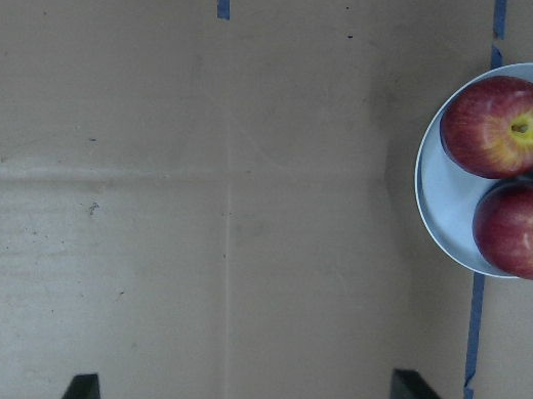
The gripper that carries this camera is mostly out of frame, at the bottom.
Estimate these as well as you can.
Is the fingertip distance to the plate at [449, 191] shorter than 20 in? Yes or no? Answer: yes
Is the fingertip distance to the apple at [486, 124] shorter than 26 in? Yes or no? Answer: yes
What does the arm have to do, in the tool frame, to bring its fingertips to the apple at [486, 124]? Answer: 7.4 in right, then 4.0 in up, then 7.8 in forward
